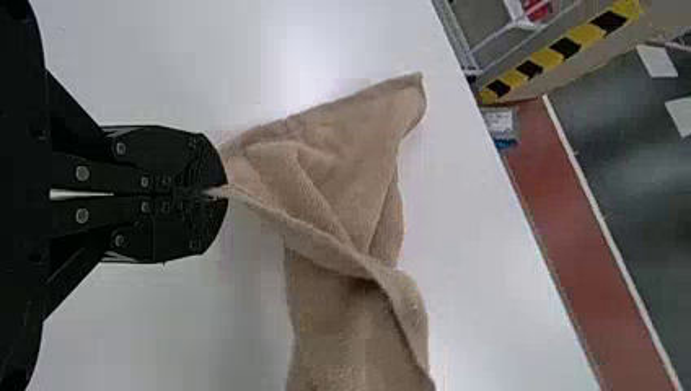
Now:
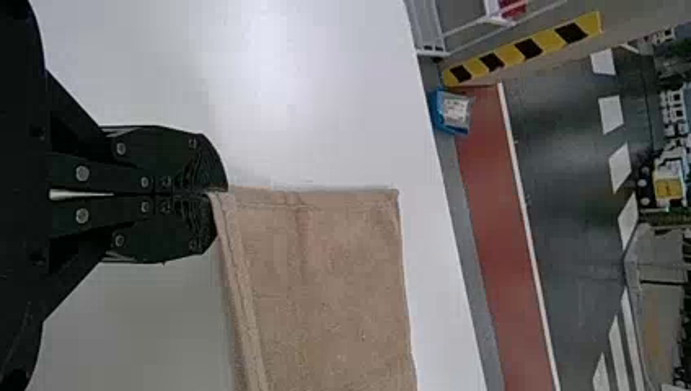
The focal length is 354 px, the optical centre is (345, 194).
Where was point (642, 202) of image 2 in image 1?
out of view
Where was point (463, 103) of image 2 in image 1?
[507, 114]
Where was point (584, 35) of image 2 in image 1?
[623, 19]
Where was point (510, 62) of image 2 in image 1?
[549, 65]
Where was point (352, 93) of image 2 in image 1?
[367, 24]
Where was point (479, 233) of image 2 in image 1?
[554, 251]
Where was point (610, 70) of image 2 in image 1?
[670, 72]
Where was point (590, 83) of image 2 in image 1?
[652, 91]
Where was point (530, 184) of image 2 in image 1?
[603, 196]
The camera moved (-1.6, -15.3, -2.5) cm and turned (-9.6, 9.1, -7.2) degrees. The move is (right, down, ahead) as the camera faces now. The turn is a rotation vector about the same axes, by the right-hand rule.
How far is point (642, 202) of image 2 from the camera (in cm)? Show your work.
Match in image 1: out of view, so can't triangulate
Depth by eye ≈ 717.8 cm
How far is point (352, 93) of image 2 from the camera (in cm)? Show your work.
Match in image 1: (367, 24)
Lens distortion: small
Without the rotation = (367, 24) rotated by (9.6, -9.1, 7.2) degrees = (337, -55)
Shift in y = -55 − 93 = -148 px
Pixels from centre = -55 − 194 = -249 px
Depth = (focal length × move down − pixels from centre × move ahead) / shift = (354 × (-15.3) − (-249) × (-2.5)) / (-148) = (-5416.2 − 622.5) / (-148) = -6038.7 / (-148) = 40.8 cm
